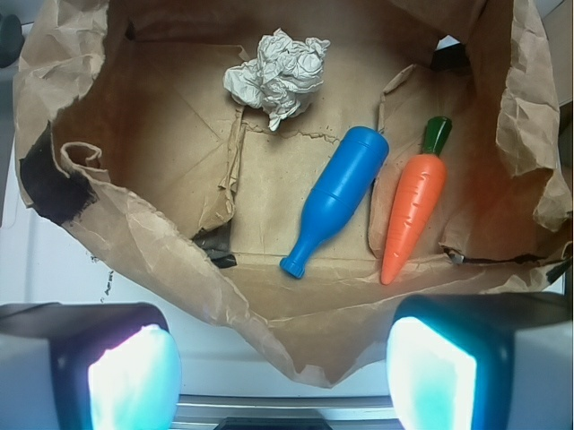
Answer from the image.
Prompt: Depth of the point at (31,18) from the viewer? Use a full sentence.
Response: The point at (31,18) sits 0.219 m from the camera.

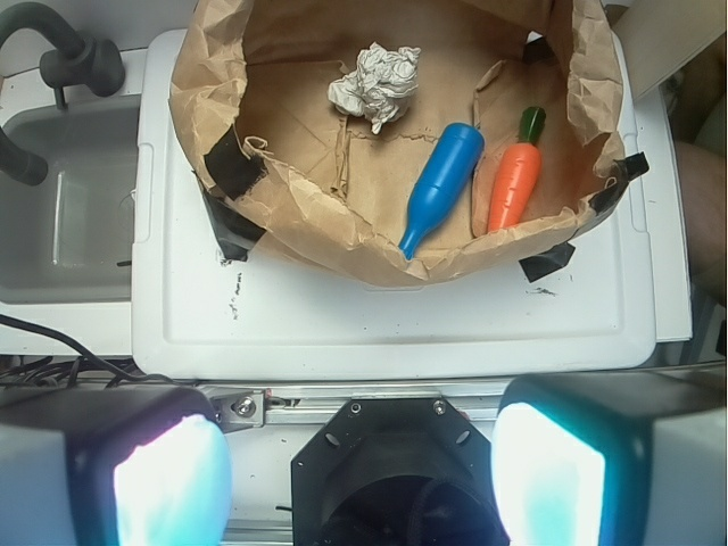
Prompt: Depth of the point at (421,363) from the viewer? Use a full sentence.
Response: The point at (421,363) sits 0.280 m from the camera.

